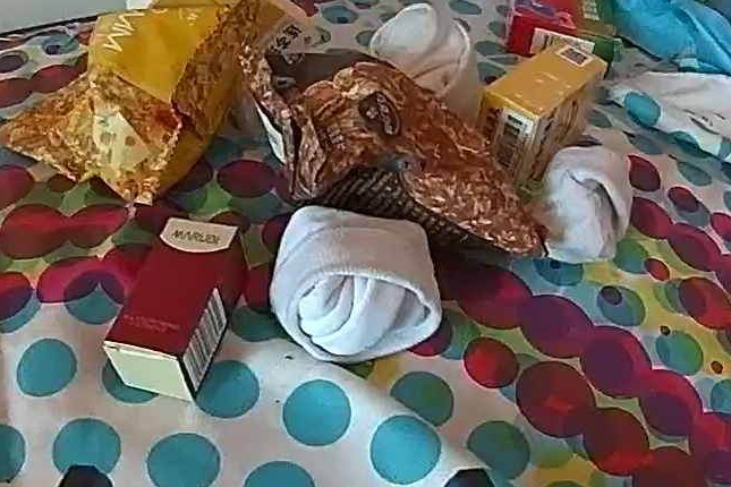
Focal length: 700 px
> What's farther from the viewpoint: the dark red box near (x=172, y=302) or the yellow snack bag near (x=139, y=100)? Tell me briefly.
The yellow snack bag sits farther back.
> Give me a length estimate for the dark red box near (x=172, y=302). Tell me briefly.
I'd guess 0.067 metres.
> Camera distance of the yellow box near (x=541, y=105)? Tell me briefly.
About 0.291 metres.
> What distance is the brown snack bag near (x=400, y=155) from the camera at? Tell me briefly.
Roughly 0.256 metres from the viewpoint.
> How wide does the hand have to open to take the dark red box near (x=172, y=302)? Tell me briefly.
That'd be about 0.037 metres.
